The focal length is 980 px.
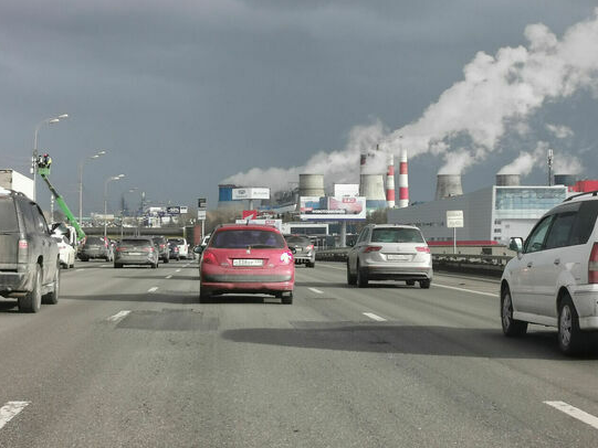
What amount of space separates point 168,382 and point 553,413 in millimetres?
3226

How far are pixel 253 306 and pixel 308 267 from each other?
3275 centimetres

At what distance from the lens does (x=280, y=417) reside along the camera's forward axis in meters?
6.73

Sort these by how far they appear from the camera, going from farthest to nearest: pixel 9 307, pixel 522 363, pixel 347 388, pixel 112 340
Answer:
pixel 9 307 → pixel 112 340 → pixel 522 363 → pixel 347 388

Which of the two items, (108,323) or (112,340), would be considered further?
(108,323)

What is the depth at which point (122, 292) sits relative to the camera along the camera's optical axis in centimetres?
2242

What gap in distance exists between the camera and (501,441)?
19.5 ft

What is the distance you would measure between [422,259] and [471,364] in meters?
15.4

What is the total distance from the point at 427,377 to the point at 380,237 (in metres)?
16.6

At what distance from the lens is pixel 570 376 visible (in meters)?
8.91

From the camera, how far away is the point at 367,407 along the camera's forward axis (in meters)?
7.12

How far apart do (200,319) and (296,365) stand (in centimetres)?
559

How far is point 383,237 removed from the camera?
2519cm

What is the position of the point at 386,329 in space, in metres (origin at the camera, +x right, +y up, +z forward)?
(1.20, -1.45, 13.40)

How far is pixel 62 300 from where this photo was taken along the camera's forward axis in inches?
772

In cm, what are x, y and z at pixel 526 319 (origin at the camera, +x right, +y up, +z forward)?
(278, -117, 1186)

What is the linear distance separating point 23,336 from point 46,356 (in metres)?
2.34

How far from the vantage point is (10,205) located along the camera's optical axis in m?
15.5

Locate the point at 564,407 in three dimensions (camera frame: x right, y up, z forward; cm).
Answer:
(196, -136, 721)

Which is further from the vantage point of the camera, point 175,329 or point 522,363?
point 175,329

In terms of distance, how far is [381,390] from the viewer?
795cm

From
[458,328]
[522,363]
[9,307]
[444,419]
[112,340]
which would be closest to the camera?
[444,419]
